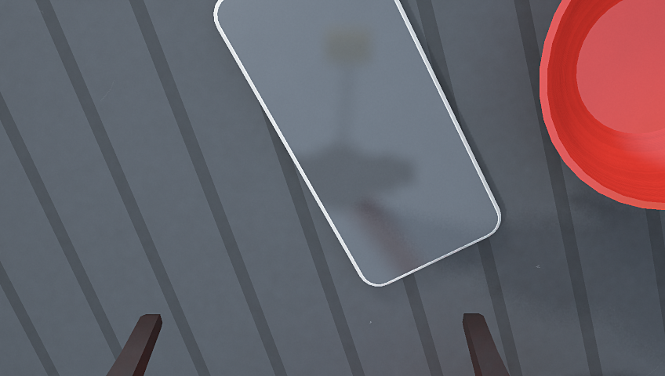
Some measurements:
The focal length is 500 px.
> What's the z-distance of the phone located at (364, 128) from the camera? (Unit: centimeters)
22.6 centimeters from the camera.
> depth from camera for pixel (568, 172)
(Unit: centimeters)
Depth: 23.7 centimeters.
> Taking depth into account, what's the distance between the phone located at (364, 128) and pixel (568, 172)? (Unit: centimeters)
Estimated: 10.0 centimeters.
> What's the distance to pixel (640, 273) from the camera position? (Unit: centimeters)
The camera is 24.9 centimeters from pixel (640, 273).
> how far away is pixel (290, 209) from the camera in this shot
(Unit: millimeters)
Approximately 246 millimeters.
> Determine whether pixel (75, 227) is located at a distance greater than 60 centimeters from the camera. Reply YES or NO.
NO
